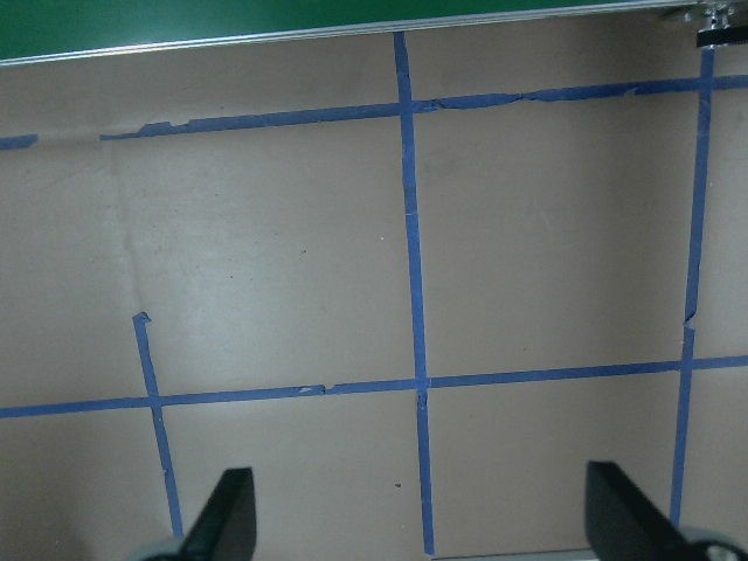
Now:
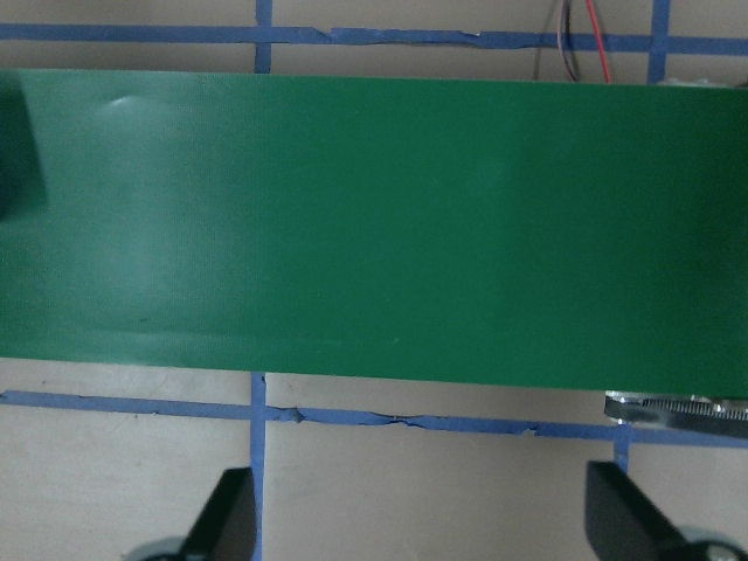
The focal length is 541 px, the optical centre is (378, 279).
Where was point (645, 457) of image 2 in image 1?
[727, 100]
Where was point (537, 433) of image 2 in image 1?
[636, 91]
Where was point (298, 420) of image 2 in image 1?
[439, 109]
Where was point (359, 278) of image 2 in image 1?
out of view
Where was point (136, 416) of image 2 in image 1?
[304, 126]
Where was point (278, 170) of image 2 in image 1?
out of view
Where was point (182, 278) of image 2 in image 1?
out of view
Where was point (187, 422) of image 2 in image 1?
[347, 125]
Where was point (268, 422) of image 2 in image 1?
[414, 115]
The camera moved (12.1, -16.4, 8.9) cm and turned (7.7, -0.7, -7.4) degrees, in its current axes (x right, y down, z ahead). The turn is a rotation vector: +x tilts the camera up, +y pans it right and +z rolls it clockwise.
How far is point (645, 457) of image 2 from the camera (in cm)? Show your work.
Same point in image 1: (727, 100)
Lens distortion: small
Corrected for the turn = (727, 100) rotated by (-7.7, 0.7, 7.4) degrees = (741, 222)
Parallax in y = 222 - 457 = -235 px
Pixels from centre = 222 - 279 = -57 px
Depth = (focal length * move down - pixels from centre * move ahead) / parallax = (541 * (-16.4) - (-57) * 8.9) / (-235) = (-8872.4 - (-507.3)) / (-235) = -8365.1 / (-235) = 35.6 cm
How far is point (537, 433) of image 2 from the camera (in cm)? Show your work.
Same point in image 1: (636, 91)
Lens distortion: small
Corrected for the turn = (636, 91) rotated by (-7.7, 0.7, 7.4) degrees = (653, 202)
Parallax in y = 202 - 433 = -231 px
Pixels from centre = 202 - 279 = -77 px
Depth = (focal length * move down - pixels from centre * move ahead) / parallax = (541 * (-16.4) - (-77) * 8.9) / (-231) = (-8872.4 - (-685.3)) / (-231) = -8187.1 / (-231) = 35.4 cm
